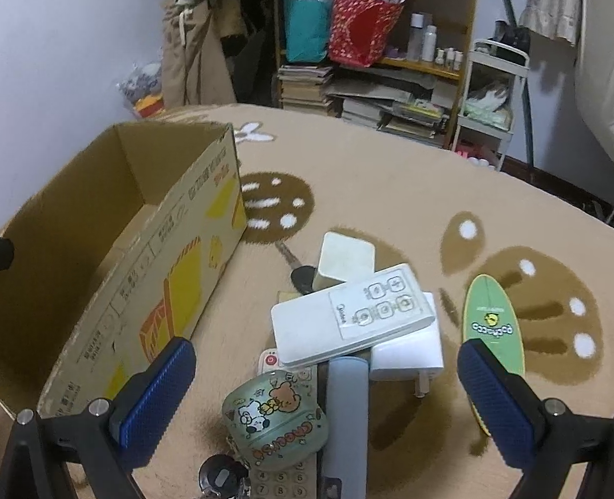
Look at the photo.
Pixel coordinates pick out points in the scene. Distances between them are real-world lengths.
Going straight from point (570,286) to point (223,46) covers 128 cm.
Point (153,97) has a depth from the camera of 105 cm.
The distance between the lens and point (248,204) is 33 cm.
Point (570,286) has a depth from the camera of 24 cm.
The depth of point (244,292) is 26 cm.
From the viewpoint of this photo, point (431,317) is 19 cm away.
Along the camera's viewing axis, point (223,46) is 100 cm out.
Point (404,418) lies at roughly 18 cm from the camera.
